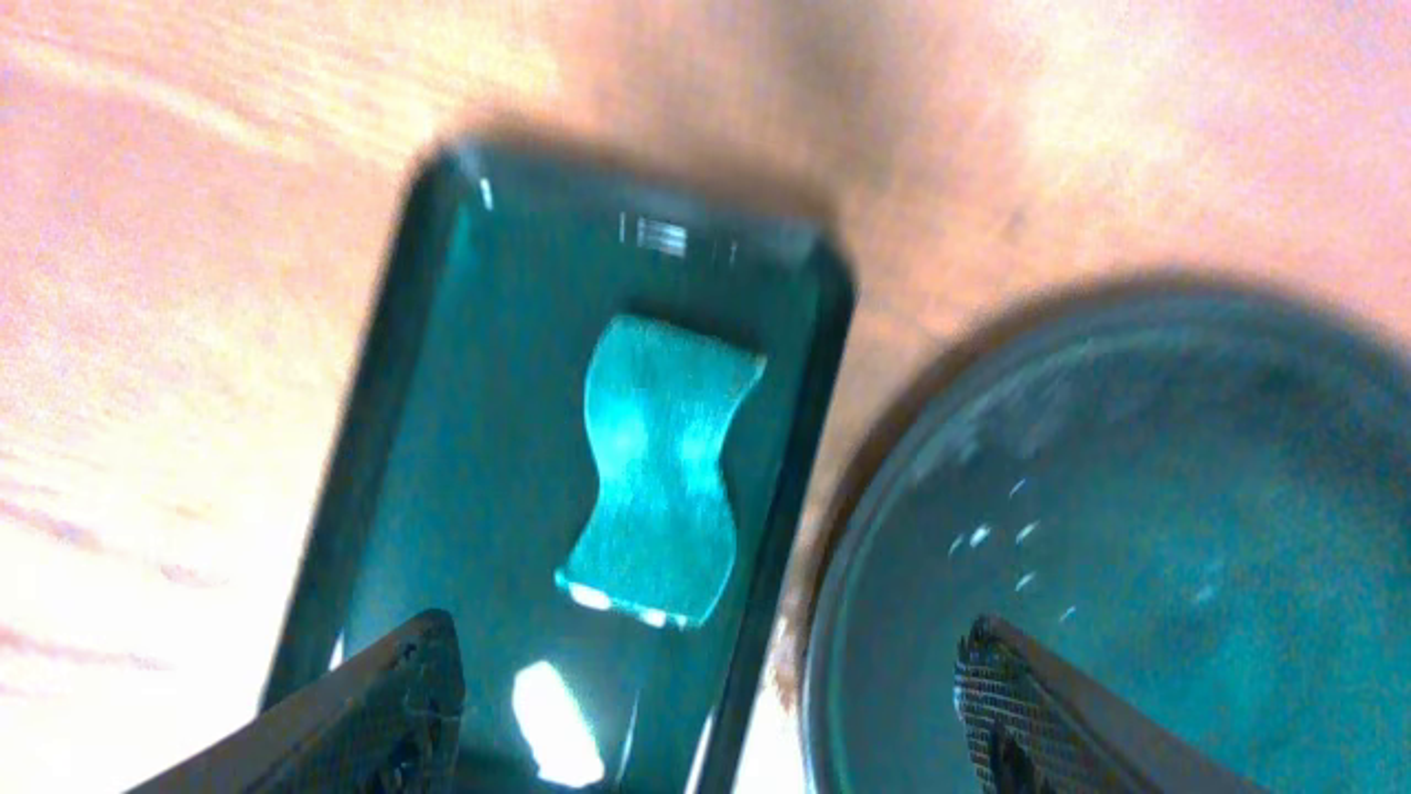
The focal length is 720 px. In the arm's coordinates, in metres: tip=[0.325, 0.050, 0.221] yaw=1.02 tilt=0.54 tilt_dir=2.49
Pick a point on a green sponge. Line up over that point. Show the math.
Green sponge: pixel (669, 384)
Where the gripper would land: (676, 517)
Offset right in the picture ≈ -0.005 m
Offset up in the picture ≈ 0.057 m
Picture right, in the arm's axes = (cos(yaw), sin(yaw)) = (cos(1.02), sin(1.02)) = (0.523, 0.852)
Picture up, in the arm's axes = (-sin(yaw), cos(yaw)) = (-0.852, 0.523)
Move = offset right * picture right + offset up * picture up = -0.005 * (0.523, 0.852) + 0.057 * (-0.852, 0.523) = (-0.051, 0.026) m
Goal = tip + move = (0.325, 0.050) + (-0.051, 0.026) = (0.274, 0.076) m
Distance to move = sqrt((-0.051)^2 + 0.026^2) = 0.057 m
Lined up before moving (within 0.02 m)? 0.057 >= 0.02, so no
